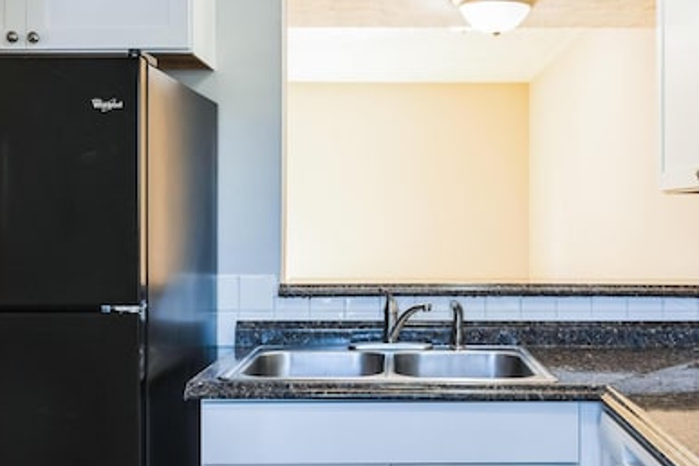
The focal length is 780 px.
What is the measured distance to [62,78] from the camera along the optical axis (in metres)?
1.77

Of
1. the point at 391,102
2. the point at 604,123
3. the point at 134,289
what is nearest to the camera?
the point at 134,289

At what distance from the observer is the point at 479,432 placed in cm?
180

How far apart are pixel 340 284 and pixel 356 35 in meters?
2.76

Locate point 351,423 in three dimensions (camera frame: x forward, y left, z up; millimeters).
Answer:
(1825, -6, -445)

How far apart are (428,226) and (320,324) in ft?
14.1

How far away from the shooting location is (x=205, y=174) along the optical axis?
2264 mm

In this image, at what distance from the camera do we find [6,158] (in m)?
1.78

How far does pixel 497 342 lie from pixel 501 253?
4.36m

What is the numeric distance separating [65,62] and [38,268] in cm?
46

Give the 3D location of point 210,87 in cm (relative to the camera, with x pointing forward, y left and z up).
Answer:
(242, 43, 45)

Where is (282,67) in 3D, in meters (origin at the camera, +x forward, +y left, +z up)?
(2.42, 0.20, 0.51)

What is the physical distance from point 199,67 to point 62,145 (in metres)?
0.71

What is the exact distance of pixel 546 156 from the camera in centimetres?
583

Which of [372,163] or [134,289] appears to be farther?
[372,163]

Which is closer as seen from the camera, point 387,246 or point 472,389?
point 472,389

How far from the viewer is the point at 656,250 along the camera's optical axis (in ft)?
10.6

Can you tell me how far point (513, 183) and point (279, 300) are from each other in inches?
177

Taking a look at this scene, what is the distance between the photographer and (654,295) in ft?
7.59

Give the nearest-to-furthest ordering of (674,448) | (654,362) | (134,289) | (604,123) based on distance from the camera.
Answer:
(674,448) → (134,289) → (654,362) → (604,123)

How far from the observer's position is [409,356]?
2227 mm

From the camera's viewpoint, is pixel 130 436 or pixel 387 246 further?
pixel 387 246

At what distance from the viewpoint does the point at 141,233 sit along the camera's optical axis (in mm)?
1760
